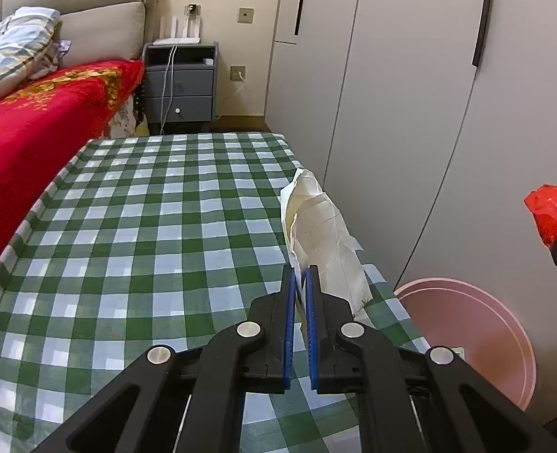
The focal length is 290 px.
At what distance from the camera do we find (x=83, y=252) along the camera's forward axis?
0.986ft

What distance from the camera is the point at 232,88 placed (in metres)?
1.501

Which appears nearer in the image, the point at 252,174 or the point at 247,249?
the point at 247,249

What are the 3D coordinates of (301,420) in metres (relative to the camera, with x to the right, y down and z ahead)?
(0.014, 0.153, 0.188)

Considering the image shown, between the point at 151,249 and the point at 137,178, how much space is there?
0.195m

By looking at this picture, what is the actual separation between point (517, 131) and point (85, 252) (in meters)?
0.597

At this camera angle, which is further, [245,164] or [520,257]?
[245,164]

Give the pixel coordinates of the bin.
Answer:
[479,317]

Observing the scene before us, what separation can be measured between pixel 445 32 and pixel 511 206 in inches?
12.70

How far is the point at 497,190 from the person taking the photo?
334mm

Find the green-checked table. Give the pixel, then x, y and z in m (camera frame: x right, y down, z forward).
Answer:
(136, 224), at (-0.194, 0.000, 0.360)

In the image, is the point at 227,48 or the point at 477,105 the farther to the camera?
the point at 227,48

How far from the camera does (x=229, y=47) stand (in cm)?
134.9

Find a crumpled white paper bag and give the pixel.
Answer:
(324, 238)

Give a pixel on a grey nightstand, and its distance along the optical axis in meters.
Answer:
(180, 83), 1.099 meters

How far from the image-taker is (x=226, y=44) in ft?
4.380

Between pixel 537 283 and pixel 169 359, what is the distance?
0.438m

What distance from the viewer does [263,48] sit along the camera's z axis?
1.403 metres

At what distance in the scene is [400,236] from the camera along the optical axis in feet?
1.902

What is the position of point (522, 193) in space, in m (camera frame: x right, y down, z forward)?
(0.336, -0.038, 0.291)

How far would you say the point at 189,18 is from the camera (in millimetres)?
1180
